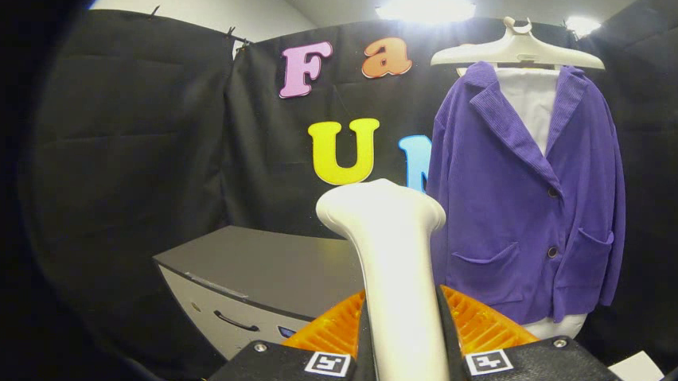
- The purple corduroy jacket near (527, 200) vs the white garment steamer near (392, 263), which is nearer the lens?
= white garment steamer
- Taking depth into account, what's the distance between the surface at (531, 48) and the purple corduroy jacket near (527, 200) in millimetres? A rough figure will do. Leave out the unit.
= 351
- Looking at this photo, what's the depth of the surface at (364, 181) in millimetres? A rough figure will do. Leave out the unit.
= 1084
- Distance between the surface at (248, 92) and the white garment steamer near (392, 263) please
(Unit: millimetres) A rough figure will do. Leave out the unit.
= 1285
- I need to know which is nearer the camera, the surface at (248, 92) or the grey cabinet near (249, 279).
= grey cabinet near (249, 279)
- Distance of the surface at (395, 110) from the lens in millimetres? A rough figure will do. Leave out the unit.
= 1024
- How far away does the surface at (321, 178) sit from the point where this was shot in millimetres? A rough figure will do. Leave out the unit.
= 1126
- Tell me if the surface at (447, 101) is beyond 200 millimetres from the camera.
= Yes.
